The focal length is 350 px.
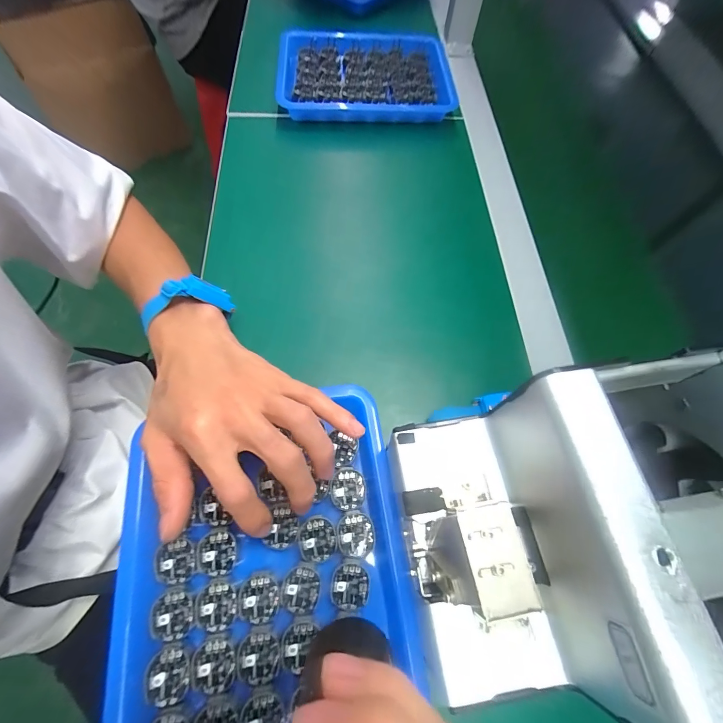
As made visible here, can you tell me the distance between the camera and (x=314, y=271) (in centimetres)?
58.6

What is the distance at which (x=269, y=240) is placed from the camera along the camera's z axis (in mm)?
551

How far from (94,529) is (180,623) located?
0.779ft

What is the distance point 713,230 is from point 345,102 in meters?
1.088

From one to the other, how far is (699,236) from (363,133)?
1.079 meters

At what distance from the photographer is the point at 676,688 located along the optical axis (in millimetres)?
102

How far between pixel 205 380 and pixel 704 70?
1288mm

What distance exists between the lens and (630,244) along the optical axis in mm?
1420

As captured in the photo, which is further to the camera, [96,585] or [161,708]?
[96,585]

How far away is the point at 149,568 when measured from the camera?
0.729ft

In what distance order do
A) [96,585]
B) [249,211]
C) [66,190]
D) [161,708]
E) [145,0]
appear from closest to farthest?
[161,708], [66,190], [96,585], [249,211], [145,0]

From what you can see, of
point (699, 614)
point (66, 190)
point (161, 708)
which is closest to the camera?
point (699, 614)

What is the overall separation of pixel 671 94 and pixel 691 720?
1385 mm

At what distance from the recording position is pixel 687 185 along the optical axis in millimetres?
1091

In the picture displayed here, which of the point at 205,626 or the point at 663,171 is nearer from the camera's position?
the point at 205,626

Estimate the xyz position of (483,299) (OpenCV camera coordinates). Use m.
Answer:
(0.187, -0.095, 0.536)

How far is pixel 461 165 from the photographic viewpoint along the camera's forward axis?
42.0 centimetres

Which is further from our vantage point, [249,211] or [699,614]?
[249,211]

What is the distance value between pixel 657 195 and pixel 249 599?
1.646 meters

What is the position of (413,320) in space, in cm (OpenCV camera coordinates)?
(9.1, -7.3, 61.3)

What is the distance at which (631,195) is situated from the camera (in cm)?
133.8

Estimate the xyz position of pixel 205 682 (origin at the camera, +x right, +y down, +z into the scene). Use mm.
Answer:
(-90, 184, 201)

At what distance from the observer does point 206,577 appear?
0.222 meters
